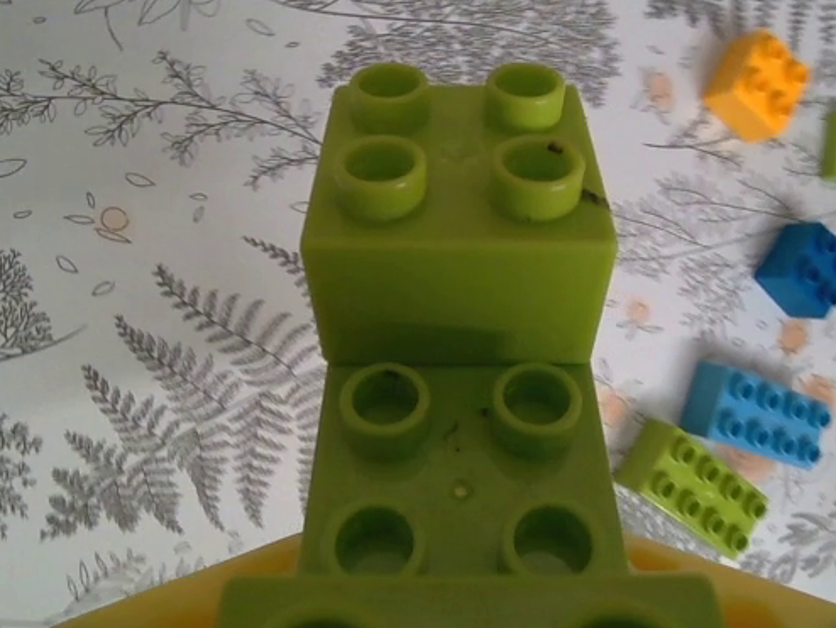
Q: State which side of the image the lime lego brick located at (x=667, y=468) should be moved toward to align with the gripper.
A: left
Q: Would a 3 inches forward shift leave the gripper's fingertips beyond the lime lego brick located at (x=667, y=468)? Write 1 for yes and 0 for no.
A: 0
